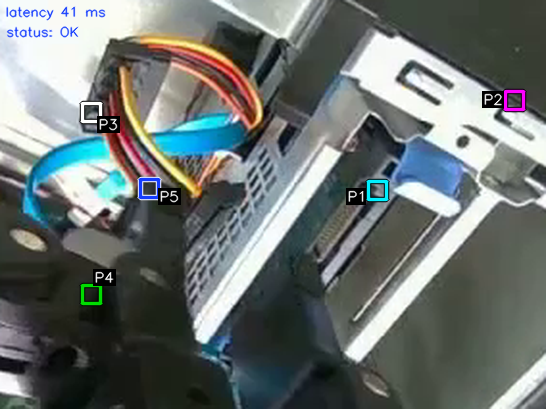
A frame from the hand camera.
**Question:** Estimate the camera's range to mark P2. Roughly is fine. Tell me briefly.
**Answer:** I'd say 17 cm.

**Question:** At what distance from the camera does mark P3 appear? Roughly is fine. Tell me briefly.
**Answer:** The camera is 19 cm from mark P3.

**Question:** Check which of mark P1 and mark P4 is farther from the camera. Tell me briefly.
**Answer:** Probably mark P1.

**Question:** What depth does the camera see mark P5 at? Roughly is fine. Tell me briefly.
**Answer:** About 15 cm from the camera.

